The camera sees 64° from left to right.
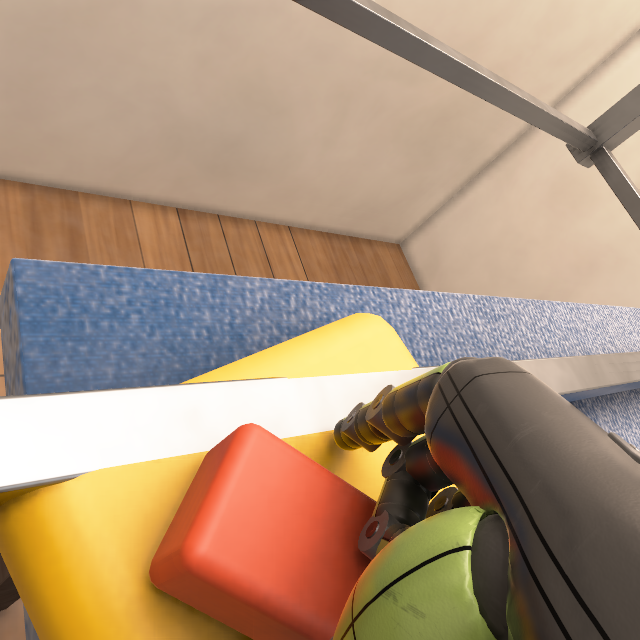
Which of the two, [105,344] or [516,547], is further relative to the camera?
[105,344]

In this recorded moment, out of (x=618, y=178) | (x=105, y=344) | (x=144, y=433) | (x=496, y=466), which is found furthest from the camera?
(x=618, y=178)

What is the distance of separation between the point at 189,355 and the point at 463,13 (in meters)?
1.119

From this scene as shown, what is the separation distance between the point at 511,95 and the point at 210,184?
2.530ft

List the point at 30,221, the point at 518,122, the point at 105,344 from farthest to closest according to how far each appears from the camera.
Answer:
the point at 518,122
the point at 30,221
the point at 105,344

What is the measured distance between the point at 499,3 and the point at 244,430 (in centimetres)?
123.5

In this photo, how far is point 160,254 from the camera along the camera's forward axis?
1.226m

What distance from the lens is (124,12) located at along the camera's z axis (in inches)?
34.11

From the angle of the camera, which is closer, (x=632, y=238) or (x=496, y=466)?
(x=496, y=466)

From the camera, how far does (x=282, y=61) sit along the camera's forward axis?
3.441 ft

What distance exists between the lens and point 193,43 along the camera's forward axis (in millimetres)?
954

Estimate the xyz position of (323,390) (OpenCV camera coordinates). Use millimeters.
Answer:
(2, 33, 239)

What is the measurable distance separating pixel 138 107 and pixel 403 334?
0.895 m

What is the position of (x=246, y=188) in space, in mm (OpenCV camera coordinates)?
(-194, -346, 1356)

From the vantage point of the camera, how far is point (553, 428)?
0.099 meters

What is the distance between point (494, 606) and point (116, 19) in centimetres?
103.4

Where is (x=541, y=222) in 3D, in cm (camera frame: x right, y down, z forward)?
(64.0, -28.2, 148.7)

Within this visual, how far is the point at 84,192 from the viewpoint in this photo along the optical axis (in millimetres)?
1190

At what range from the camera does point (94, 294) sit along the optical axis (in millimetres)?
253

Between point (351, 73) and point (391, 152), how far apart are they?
322mm

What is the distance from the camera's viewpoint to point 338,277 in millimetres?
1582

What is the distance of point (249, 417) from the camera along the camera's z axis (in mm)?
208

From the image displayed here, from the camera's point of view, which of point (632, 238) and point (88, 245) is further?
point (632, 238)
